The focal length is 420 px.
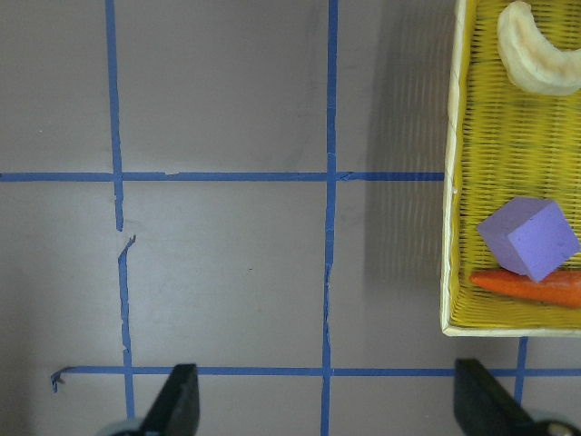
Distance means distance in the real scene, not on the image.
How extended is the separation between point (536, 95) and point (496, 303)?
0.766ft

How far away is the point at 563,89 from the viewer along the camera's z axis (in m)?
0.42

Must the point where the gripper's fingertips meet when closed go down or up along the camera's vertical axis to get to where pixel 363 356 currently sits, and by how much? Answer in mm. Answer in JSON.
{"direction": "down", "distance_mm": 112}

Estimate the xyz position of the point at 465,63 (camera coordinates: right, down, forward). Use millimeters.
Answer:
(175, -157, 426)

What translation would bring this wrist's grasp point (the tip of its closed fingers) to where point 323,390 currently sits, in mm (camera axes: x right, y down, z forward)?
(27, 156, 364)

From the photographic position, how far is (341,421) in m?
0.53

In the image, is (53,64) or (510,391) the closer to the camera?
(53,64)

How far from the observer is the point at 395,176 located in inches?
19.01

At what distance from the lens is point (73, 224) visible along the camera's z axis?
1.628 ft

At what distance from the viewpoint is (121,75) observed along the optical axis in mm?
469

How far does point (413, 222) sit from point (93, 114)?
0.39 metres

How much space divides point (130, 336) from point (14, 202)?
0.686ft

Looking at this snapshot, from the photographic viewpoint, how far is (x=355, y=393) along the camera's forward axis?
1.720ft

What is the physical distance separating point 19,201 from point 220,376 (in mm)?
317

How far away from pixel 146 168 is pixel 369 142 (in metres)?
0.26

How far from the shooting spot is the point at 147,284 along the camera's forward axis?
50.6 cm

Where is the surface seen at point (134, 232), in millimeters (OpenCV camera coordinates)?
(-185, 18, 497)

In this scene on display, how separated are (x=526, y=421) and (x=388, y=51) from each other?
426mm

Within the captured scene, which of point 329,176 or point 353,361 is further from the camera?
point 353,361

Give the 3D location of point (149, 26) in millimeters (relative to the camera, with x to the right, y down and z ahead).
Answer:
(-156, -209, 461)

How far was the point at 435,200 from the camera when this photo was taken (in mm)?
487

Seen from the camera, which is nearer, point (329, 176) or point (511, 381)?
point (329, 176)

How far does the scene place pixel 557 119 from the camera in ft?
1.52

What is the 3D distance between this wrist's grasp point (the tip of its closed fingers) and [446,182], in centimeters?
30.4

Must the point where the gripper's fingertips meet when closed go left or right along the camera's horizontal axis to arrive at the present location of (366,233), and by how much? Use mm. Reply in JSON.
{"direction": "right", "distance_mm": 75}
